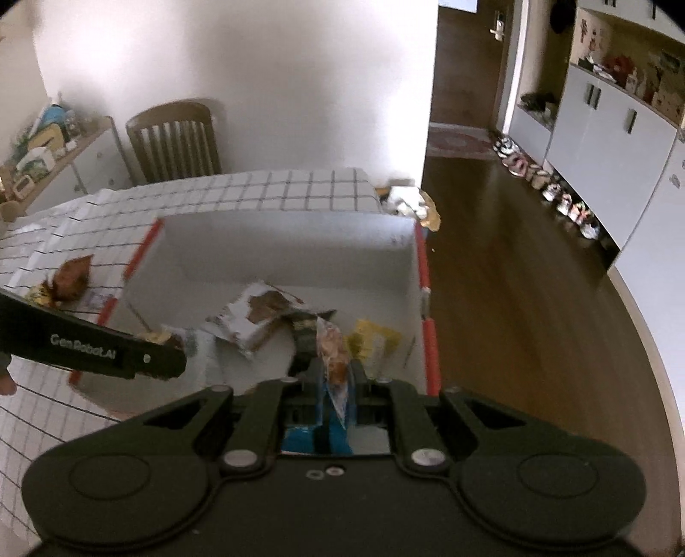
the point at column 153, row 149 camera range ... 1.071 m.
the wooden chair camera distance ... 1.055 m.
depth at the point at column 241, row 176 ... 0.551 m.
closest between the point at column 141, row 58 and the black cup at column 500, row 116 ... No black cup in this image.
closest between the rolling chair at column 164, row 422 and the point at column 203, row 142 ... Rolling chair not found.
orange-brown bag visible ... Yes.
